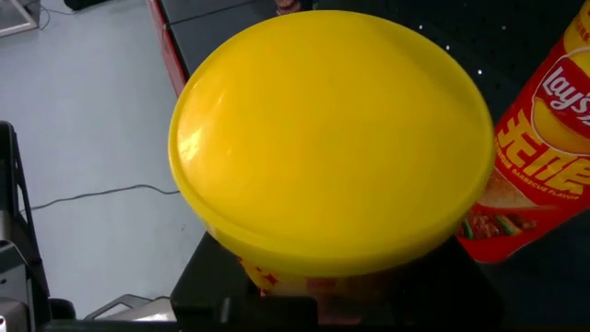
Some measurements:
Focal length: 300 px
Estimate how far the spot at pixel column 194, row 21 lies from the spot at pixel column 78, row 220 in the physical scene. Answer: Around 1229 millimeters
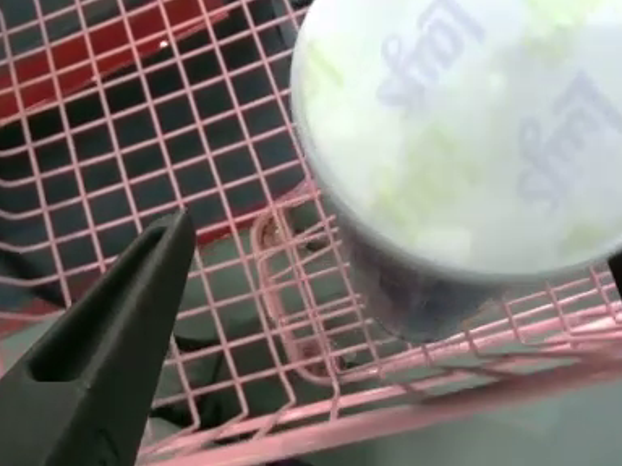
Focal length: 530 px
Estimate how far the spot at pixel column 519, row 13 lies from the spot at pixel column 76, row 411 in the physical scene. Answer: Around 91 millimeters
